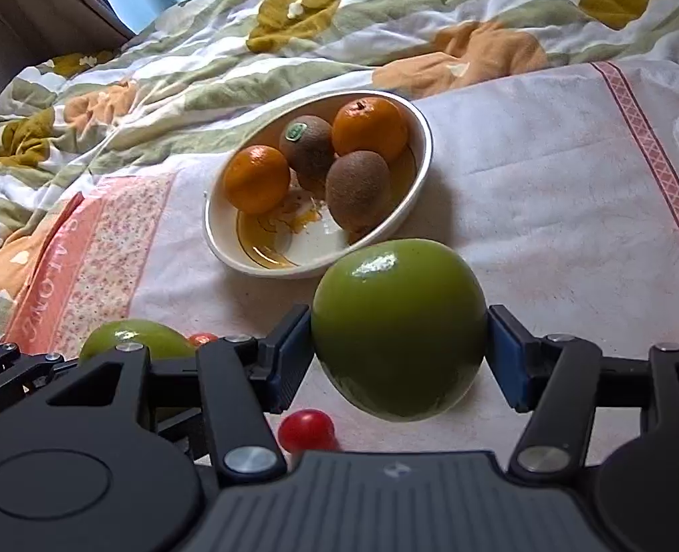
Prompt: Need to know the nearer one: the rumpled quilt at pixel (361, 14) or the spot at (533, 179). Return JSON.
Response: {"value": "spot at (533, 179)"}

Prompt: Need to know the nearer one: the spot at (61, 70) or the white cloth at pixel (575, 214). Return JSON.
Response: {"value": "white cloth at pixel (575, 214)"}

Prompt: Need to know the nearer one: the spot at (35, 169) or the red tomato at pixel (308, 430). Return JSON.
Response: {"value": "red tomato at pixel (308, 430)"}

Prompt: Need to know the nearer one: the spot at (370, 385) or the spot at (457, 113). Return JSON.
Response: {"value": "spot at (370, 385)"}

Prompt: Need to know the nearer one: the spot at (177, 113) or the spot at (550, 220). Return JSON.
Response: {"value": "spot at (550, 220)"}

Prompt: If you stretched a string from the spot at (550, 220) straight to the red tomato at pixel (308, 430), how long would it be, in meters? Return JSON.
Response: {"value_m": 0.210}

